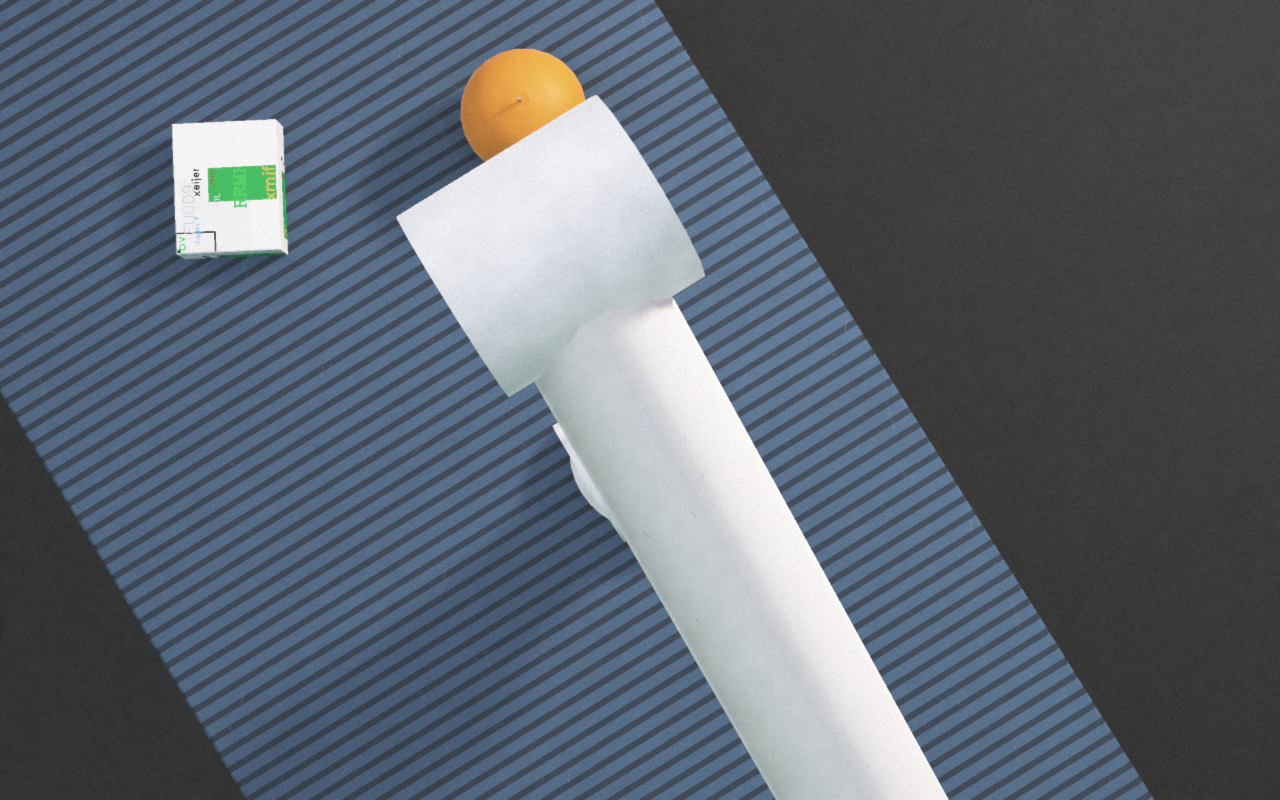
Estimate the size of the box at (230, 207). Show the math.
Actual size ≈ 8.9 cm
Edges: (227, 122), (232, 256)
Apparent size = √((232 - 227)² + (256 - 122)²) = 134 px
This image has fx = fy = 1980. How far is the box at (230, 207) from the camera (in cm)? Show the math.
Depth = focal length · actual size / apparent size = 1980 · 8.9 / 134 = 131.5 cm
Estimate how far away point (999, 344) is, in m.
1.99
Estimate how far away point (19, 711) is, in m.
1.97
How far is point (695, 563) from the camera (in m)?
0.76
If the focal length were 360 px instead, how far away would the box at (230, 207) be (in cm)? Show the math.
Depth = focal length · actual size / apparent size = 360 · 8.9 / 134 = 23.9 cm
